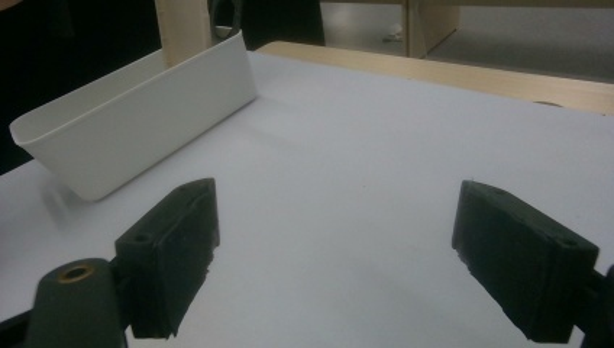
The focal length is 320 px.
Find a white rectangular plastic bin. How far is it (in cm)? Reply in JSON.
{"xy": [109, 128], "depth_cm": 33.5}
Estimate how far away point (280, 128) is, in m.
0.393
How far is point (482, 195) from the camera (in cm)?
8.5
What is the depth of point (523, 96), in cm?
37.0
